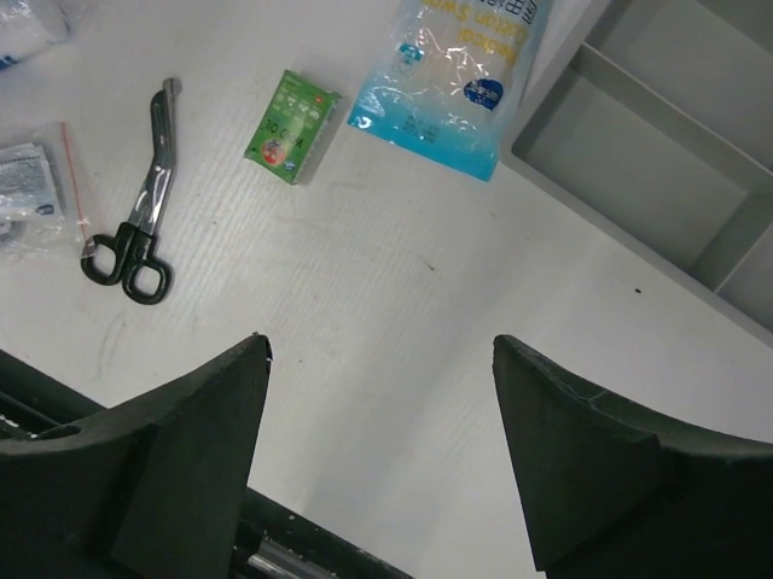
camera frame (x right, y down, z forward): where is the blue packet relative to the fingertip point, in millimetres?
=> (34, -132, 127)
